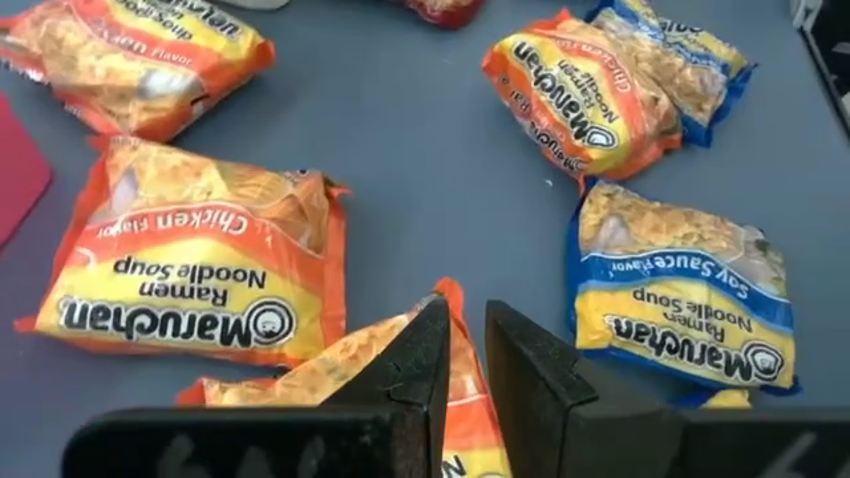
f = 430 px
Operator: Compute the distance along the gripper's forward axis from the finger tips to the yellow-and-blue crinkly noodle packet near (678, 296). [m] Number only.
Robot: 0.112
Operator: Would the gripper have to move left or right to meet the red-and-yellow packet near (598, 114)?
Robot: right
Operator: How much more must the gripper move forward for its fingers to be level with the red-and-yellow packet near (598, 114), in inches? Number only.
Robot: 7.3
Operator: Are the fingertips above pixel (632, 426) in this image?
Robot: yep
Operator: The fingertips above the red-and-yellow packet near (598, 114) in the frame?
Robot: nope
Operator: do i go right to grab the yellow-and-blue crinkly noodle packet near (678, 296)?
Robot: yep
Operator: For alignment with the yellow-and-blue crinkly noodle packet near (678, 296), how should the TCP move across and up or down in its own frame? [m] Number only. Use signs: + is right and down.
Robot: (0.125, 0.051)
